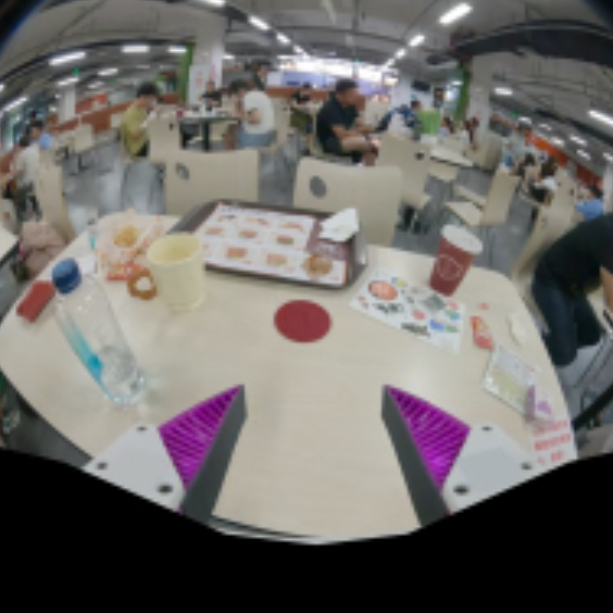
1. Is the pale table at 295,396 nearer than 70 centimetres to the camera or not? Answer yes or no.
yes
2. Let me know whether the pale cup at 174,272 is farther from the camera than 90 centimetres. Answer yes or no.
no
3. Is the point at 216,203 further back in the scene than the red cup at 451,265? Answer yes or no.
yes
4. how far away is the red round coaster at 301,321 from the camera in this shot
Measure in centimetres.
about 45.4 centimetres
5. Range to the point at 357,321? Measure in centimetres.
about 46.6 centimetres
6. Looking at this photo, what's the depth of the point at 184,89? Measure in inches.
about 191.1 inches
